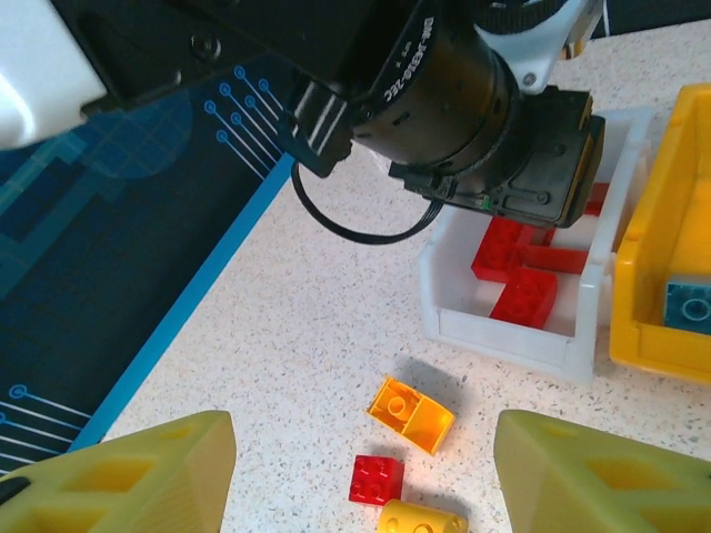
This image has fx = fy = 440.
<question>Should a rope on the white bin located at (500, 328) be pulled rightwards to centre it in the frame?</question>
<answer>no</answer>
<question>After flipping this image so top swaps with bottom, is the white bin located at (500, 328) on the left or right?</question>
<answer>right</answer>
<question>Suppose the robot spins its wrist half a turn around the camera's viewing axis. Would the blue brick located at (689, 302) then appear right or left of the orange brick located at (411, 413)?</question>
<answer>left</answer>
<question>To slide the blue brick located at (689, 302) away from the centre of the photo, which side of it should you push on, right or left?</question>
<answer>left</answer>
